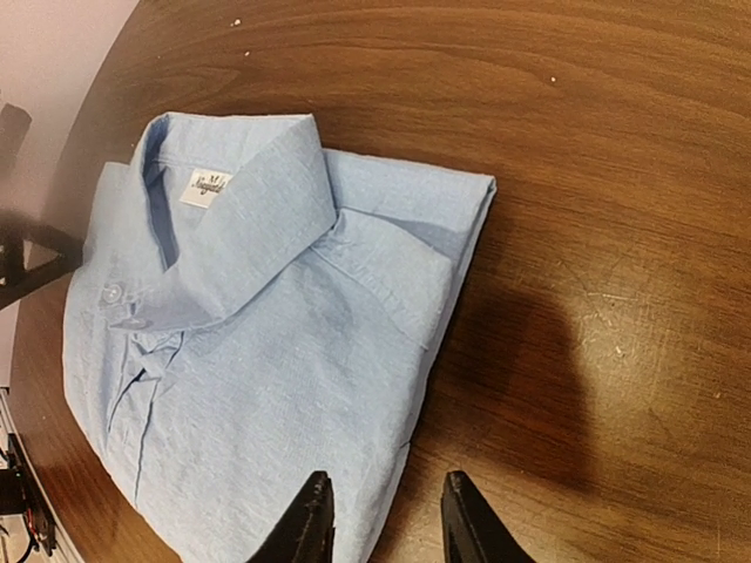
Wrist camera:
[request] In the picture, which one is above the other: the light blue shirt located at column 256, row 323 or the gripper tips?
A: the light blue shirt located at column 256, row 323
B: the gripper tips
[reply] A
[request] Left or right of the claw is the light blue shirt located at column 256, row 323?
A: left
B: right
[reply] A
